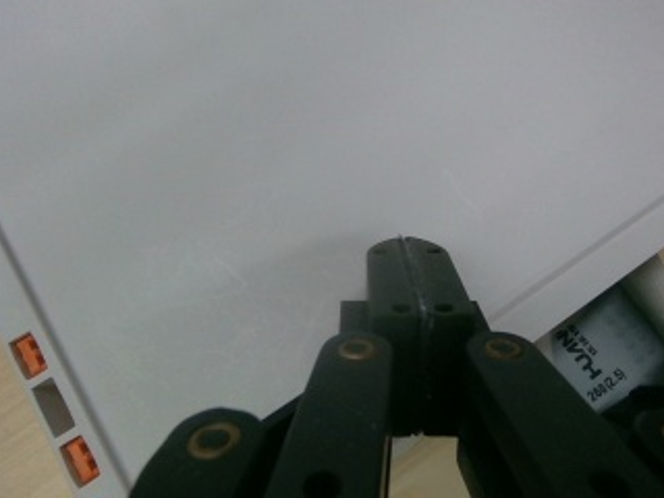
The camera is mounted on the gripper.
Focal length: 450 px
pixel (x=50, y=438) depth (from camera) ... 10.3 centimetres
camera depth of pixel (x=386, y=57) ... 12.9 centimetres
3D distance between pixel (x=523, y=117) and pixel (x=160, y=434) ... 12.3 centimetres
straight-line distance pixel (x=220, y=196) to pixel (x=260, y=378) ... 4.8 centimetres
